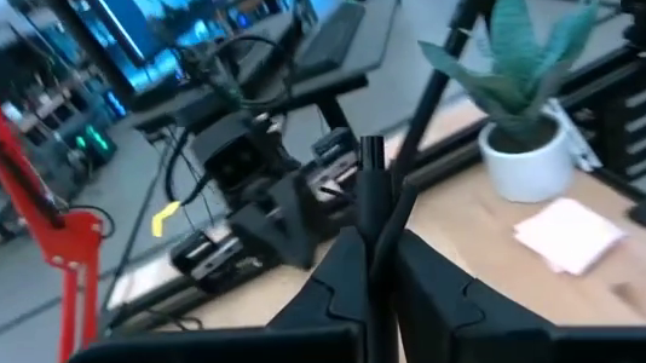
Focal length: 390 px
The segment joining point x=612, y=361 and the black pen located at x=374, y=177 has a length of eight centimetres.
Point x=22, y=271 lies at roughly three hundred eleven centimetres from the camera.
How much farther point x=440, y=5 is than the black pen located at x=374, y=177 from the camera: three hundred forty-nine centimetres.
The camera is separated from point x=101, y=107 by four hundred fifty-one centimetres.
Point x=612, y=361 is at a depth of three centimetres.
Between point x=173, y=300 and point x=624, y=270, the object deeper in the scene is point x=173, y=300.
